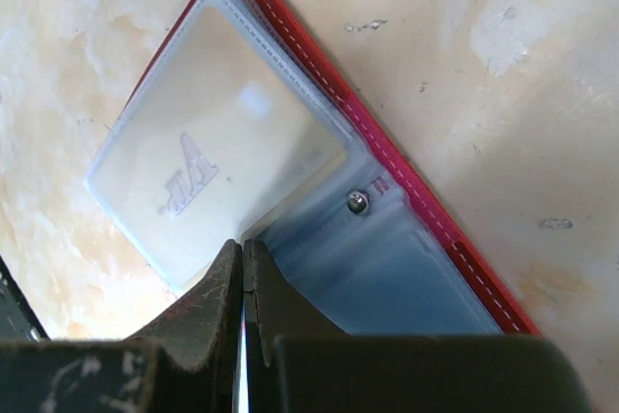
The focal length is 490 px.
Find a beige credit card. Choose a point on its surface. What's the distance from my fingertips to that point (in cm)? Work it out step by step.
Where the fingertips would meet: pixel (247, 248), depth ≈ 14.9 cm
Beige credit card: pixel (219, 147), depth ≈ 14.3 cm
Forward = object depth - fingertip depth = 14.3 - 14.9 = -0.6 cm
Right of the fingertips ≈ -0.8 cm
Down from the fingertips ≈ -3.0 cm
Distance = √(forward² + right² + down²) = √((-0.6)² + (-0.8)² + (-3.0)²) = 3.2 cm
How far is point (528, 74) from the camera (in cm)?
9.9
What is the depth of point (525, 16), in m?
0.098
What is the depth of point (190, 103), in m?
0.144
